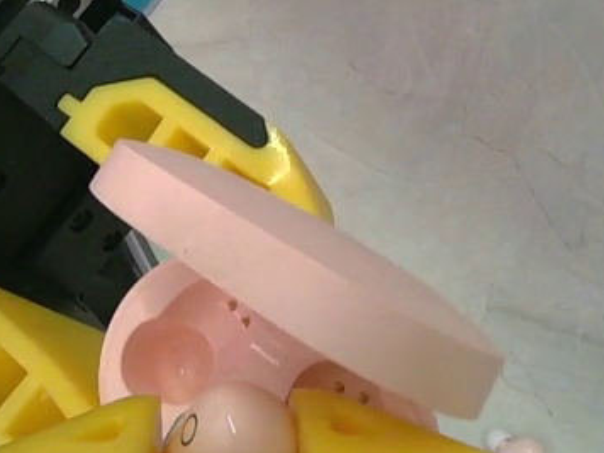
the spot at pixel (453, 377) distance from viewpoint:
0.072 m
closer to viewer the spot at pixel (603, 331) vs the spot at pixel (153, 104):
the spot at pixel (153, 104)
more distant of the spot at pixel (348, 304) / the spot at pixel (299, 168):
the spot at pixel (299, 168)
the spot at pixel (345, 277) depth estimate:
0.069 m
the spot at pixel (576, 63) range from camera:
0.382 m
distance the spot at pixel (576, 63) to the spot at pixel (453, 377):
0.354 m
